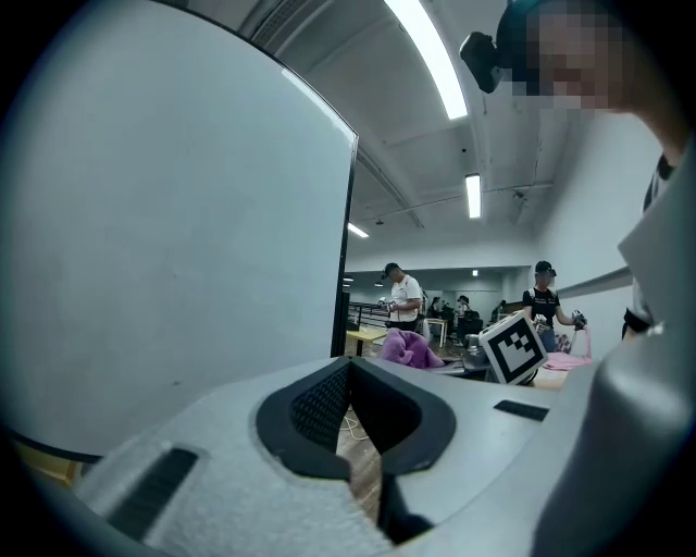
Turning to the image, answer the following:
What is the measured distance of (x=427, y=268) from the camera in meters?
4.107

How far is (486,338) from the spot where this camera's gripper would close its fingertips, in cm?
14.5

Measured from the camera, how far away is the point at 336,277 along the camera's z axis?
0.409 metres

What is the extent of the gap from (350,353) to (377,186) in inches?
139.38

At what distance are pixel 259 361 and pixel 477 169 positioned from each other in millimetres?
3199

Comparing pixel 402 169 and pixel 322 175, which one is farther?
pixel 402 169

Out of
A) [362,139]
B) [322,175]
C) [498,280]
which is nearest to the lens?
[322,175]

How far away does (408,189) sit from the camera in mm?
3028

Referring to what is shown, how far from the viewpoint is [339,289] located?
0.416 meters

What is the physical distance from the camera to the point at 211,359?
19.9 cm

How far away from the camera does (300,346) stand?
0.329 metres

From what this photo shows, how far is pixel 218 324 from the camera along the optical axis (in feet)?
0.697

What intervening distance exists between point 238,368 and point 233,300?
0.120 m

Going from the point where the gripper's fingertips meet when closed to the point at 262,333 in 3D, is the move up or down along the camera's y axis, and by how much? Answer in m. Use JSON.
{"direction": "down", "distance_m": 0.053}

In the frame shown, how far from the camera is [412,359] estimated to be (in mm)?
217

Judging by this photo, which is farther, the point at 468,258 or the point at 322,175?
the point at 468,258

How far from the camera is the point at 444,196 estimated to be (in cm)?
299.8

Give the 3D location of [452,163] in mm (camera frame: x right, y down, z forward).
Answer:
(1729, -1836, 2130)

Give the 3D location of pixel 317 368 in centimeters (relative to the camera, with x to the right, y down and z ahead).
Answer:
(-1.9, 5.7, 9.1)

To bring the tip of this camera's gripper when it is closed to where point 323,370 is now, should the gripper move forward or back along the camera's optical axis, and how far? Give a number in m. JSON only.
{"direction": "back", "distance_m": 0.022}

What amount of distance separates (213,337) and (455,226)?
4.812 meters

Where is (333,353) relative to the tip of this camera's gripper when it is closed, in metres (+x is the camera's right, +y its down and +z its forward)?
(-0.045, 0.144, 0.282)

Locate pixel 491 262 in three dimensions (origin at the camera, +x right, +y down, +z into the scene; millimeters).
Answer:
(3350, -290, 3137)

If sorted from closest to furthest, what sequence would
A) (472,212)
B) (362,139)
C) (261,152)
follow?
(261,152) < (362,139) < (472,212)

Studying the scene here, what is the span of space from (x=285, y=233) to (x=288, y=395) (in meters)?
0.296

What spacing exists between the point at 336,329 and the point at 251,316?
0.687 feet
